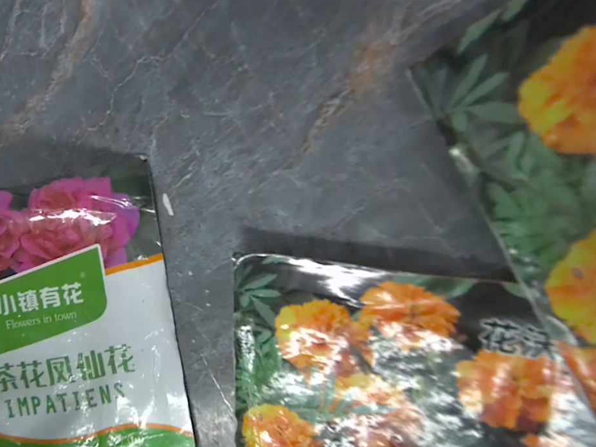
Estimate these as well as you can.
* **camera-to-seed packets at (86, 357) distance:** 6.6 in.
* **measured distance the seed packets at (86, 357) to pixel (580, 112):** 6.9 in.
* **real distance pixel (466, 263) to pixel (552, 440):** 2.0 in.
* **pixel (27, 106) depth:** 7.1 in.
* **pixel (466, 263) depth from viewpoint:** 5.8 in.
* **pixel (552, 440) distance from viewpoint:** 5.9 in.
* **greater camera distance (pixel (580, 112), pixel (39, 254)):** Pixel (39, 254).
